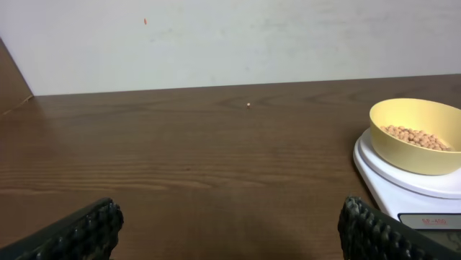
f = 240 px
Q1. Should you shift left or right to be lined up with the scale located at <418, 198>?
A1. Right, no doubt.

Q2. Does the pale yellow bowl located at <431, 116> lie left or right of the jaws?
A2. Going by the photo, right.

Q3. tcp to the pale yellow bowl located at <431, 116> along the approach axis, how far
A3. 222 millimetres forward.

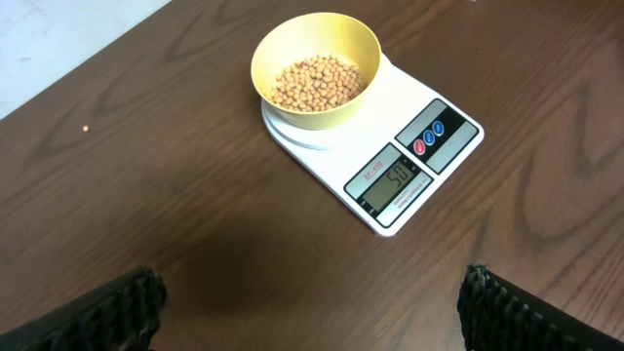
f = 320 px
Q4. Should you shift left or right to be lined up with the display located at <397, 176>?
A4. Right, no doubt.

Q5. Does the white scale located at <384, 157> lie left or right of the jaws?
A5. Going by the photo, right.

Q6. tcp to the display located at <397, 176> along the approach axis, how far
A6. 196 millimetres forward.

